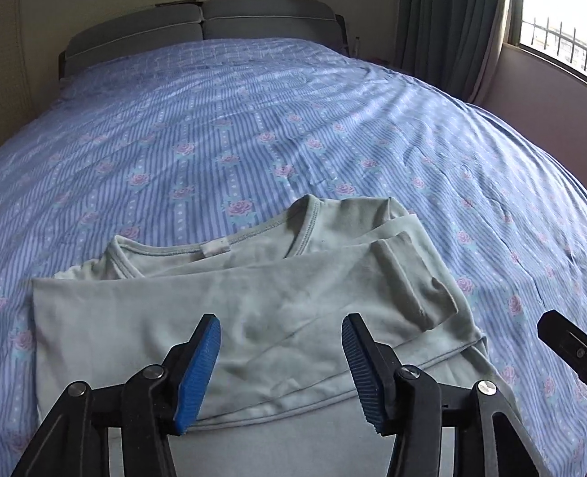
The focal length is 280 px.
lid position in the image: not visible
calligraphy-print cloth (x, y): no calligraphy-print cloth in this image
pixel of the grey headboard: (204, 25)
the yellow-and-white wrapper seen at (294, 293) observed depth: no yellow-and-white wrapper visible
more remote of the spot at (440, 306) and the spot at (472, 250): the spot at (472, 250)
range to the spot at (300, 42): 1.166 m
